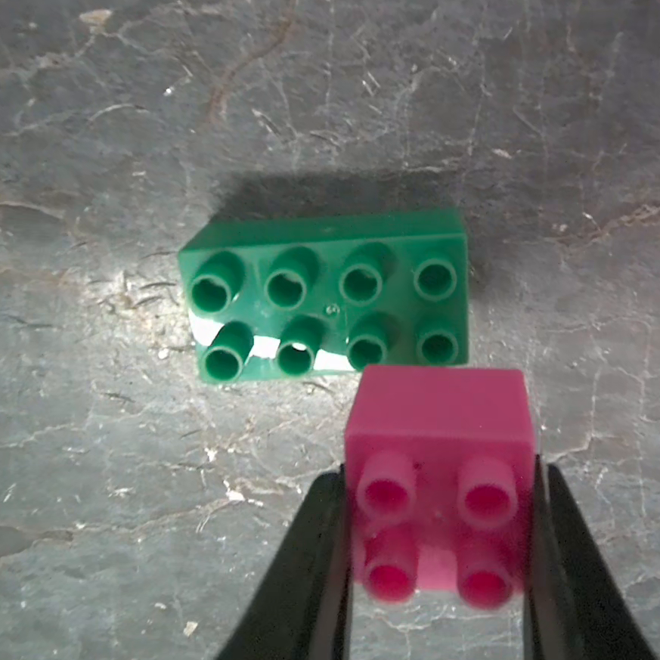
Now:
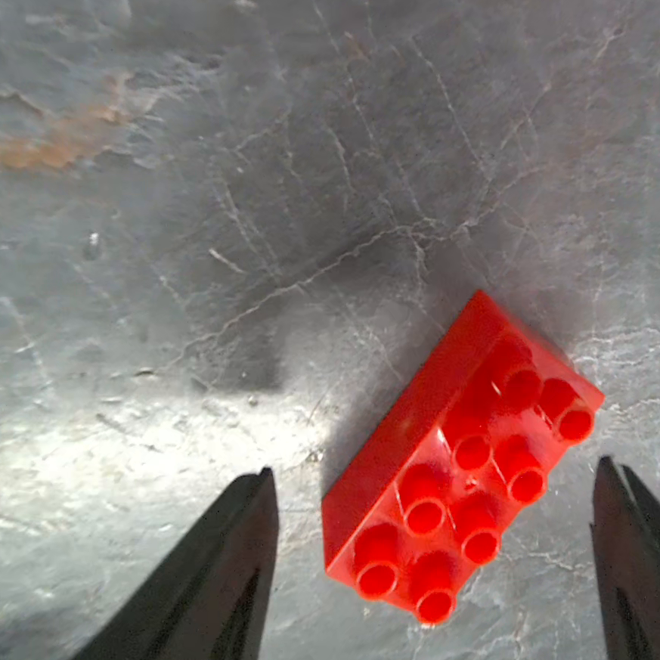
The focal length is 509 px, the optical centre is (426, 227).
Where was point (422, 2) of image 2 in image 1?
out of view
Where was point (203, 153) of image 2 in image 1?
out of view
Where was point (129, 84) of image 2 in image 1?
out of view
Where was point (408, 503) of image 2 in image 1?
out of view
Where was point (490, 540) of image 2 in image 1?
out of view
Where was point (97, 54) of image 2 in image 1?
out of view
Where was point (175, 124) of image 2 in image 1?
out of view
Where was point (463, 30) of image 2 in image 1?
out of view
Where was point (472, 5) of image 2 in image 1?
out of view
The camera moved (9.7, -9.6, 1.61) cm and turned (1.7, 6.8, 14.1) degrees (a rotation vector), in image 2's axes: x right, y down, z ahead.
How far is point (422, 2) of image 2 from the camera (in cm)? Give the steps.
Match in image 1: out of view, so can't triangulate
Depth by eye ≈ 10.5 cm
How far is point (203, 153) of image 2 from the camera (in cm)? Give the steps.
Match in image 1: out of view, so can't triangulate
Depth by eye ≈ 10.2 cm
